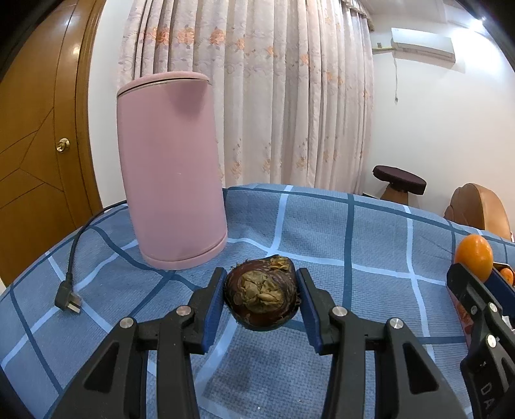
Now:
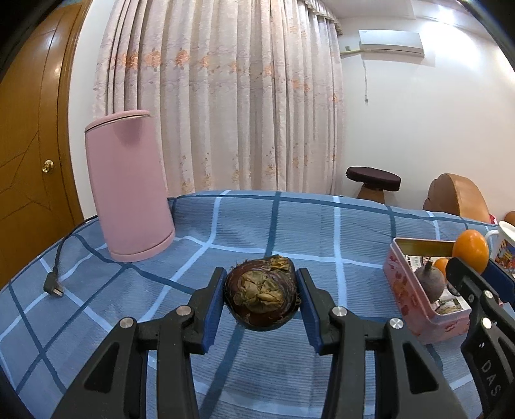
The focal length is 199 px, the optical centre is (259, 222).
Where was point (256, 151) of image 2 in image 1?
[288, 141]
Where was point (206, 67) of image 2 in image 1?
[242, 49]
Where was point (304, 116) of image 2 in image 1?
[336, 109]
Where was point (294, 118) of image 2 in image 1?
[326, 110]
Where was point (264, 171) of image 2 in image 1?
[296, 163]
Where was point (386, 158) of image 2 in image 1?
[412, 159]
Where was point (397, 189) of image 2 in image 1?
[421, 193]
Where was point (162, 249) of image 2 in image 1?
[215, 254]
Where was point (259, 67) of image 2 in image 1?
[295, 55]
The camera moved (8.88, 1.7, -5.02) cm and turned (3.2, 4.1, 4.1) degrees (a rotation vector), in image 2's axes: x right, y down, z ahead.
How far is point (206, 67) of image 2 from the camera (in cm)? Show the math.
Same point in image 1: (242, 49)
Lens distortion: too large to triangulate
Depth ≈ 82.1 cm
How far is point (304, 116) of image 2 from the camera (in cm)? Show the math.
Same point in image 1: (336, 109)
Lens distortion: too large to triangulate
Depth ≈ 155.5 cm
